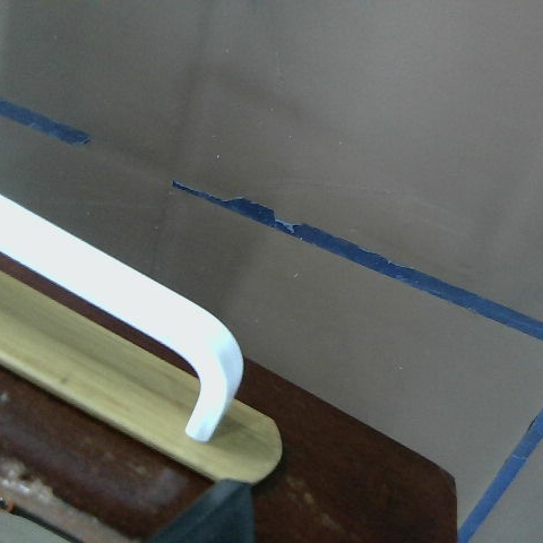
Q1. Determine if the white handle at (20, 234) is positioned left of the end effector. Answer yes or no.
A1. Yes.

Q2. Tell me whether the hand should shift up or down, as the wrist camera sees it, to point at the white handle at (20, 234).
A2. Up.

